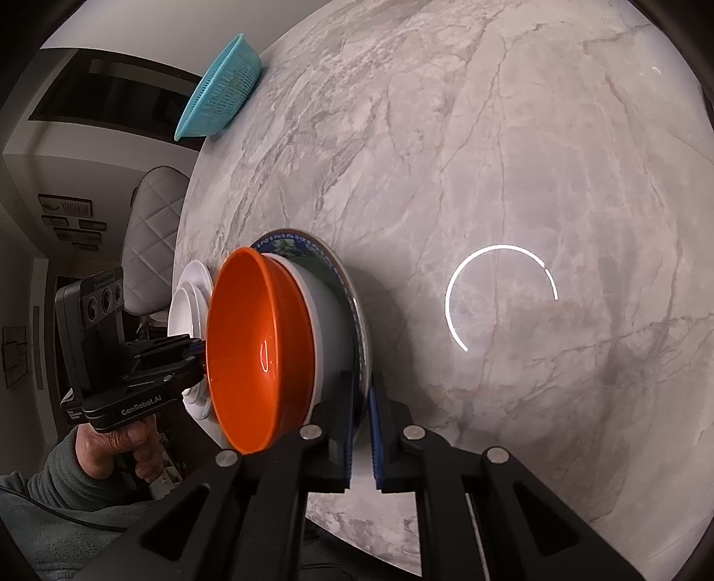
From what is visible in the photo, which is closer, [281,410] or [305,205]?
[281,410]

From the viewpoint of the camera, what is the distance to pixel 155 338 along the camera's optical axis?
240.4cm

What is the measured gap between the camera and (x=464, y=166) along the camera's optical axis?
0.13 metres

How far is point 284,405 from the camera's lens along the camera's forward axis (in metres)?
0.10

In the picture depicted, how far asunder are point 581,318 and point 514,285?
0.04 meters

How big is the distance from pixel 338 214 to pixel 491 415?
163 mm

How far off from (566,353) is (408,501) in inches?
5.06

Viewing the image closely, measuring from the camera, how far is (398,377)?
6.06 inches

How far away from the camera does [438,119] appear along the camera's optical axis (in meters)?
0.14

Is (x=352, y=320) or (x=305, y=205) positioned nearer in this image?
(x=352, y=320)

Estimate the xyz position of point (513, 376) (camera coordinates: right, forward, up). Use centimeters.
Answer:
(7.5, 11.4, -3.2)

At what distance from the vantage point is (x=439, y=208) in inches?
5.61

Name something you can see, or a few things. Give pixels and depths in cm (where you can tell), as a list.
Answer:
- orange bowl [254,348]: 17.6 cm
- padded chair [151,232]: 63.1 cm
- teal colander [221,86]

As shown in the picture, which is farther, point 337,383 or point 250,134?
point 250,134

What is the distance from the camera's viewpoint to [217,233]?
332mm

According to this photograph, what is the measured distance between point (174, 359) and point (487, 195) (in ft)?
0.87

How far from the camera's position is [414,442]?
0.242ft

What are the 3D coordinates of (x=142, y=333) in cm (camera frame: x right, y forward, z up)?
(-244.2, 236.9, -25.8)
